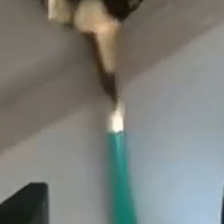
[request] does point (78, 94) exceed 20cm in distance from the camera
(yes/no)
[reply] No.
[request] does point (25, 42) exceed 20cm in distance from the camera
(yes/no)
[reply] No.
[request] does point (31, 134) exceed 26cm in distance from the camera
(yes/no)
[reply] No.
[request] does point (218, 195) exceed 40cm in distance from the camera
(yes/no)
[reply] No.
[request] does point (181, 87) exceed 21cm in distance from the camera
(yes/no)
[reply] No.
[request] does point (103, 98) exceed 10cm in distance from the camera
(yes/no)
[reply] Yes.
